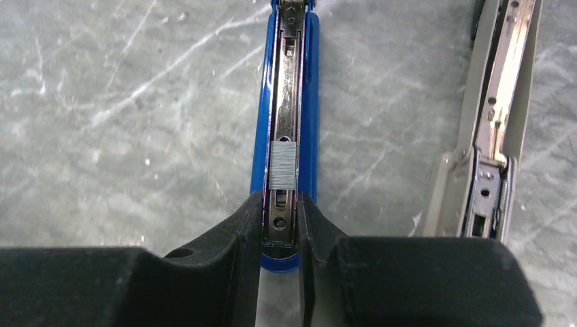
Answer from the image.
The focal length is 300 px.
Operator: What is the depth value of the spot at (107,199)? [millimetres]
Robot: 173 mm
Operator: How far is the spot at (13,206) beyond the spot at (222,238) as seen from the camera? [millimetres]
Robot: 90 mm
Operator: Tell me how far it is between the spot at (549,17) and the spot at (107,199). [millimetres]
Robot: 288 mm
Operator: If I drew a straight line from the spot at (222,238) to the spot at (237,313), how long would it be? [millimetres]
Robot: 24 mm
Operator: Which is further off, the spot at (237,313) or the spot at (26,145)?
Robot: the spot at (26,145)
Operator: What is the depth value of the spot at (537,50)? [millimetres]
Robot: 174 mm
